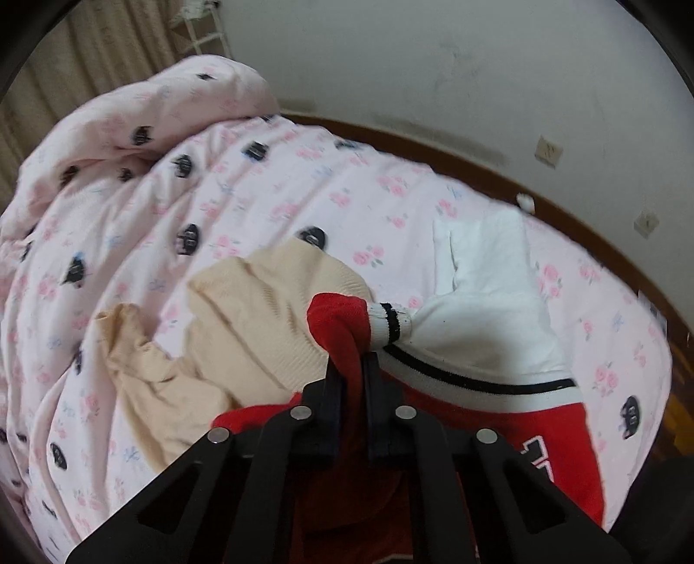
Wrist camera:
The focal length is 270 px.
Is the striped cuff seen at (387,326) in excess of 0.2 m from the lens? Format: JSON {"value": false}
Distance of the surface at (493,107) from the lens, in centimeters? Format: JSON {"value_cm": 62.6}
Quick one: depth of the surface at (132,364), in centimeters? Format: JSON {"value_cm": 16.1}
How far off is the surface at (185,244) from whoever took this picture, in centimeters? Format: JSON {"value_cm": 21.5}
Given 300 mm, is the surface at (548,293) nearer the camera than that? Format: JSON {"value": true}
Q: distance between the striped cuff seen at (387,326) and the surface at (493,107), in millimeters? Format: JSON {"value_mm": 929}
